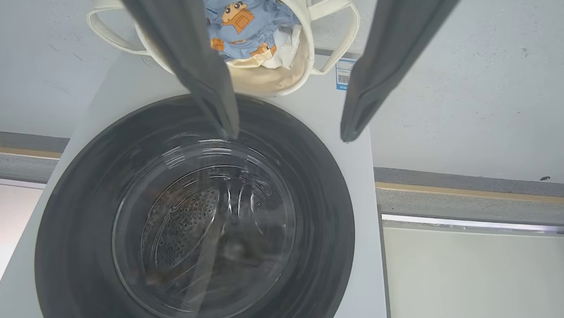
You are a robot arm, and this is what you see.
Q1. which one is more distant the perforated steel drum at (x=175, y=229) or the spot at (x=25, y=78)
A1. The spot at (x=25, y=78)

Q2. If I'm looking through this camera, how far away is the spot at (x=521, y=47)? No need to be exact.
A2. 637mm

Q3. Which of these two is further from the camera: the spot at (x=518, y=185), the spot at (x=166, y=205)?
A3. The spot at (x=518, y=185)

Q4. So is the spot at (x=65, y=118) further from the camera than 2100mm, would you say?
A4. Nope

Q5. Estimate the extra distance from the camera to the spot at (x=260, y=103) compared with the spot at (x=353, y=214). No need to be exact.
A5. 81mm

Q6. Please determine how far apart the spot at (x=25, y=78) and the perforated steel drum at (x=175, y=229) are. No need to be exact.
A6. 912mm

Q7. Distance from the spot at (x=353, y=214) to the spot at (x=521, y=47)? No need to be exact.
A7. 648mm

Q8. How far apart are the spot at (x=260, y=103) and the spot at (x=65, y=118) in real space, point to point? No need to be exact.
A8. 1023mm

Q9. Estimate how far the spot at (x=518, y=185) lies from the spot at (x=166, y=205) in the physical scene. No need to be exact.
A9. 1630mm

